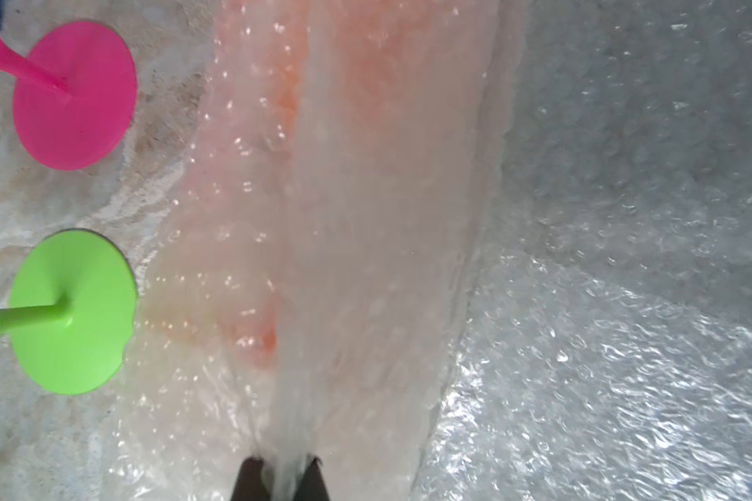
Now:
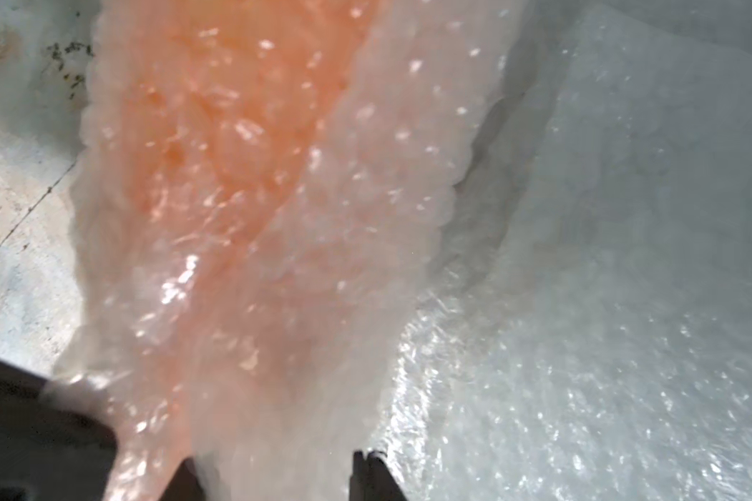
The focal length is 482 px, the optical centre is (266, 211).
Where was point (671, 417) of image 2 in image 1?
out of view
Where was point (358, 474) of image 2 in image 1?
on the gripper
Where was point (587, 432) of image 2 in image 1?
out of view
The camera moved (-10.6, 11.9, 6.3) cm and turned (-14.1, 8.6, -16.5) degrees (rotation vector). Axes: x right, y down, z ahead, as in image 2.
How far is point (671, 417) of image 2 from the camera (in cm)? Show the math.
Match in image 1: out of view, so can't triangulate
Estimated depth ≈ 15.8 cm
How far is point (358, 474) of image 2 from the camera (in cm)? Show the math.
Match in image 1: it moves with the camera, so can't triangulate
Estimated depth ≈ 8.8 cm
